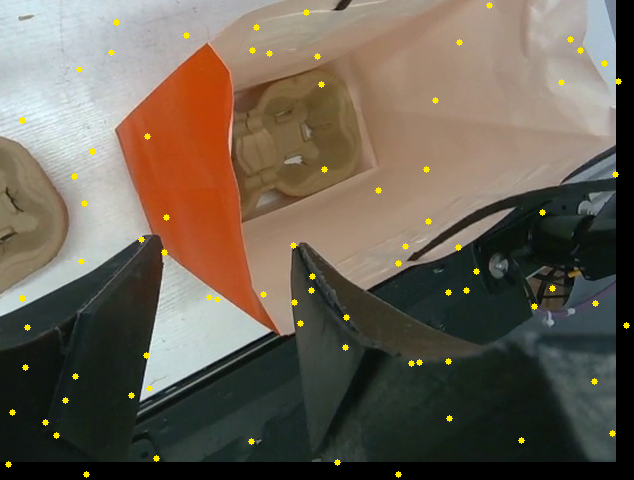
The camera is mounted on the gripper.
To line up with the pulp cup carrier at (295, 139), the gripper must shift right.
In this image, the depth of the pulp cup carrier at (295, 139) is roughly 16.5 in.
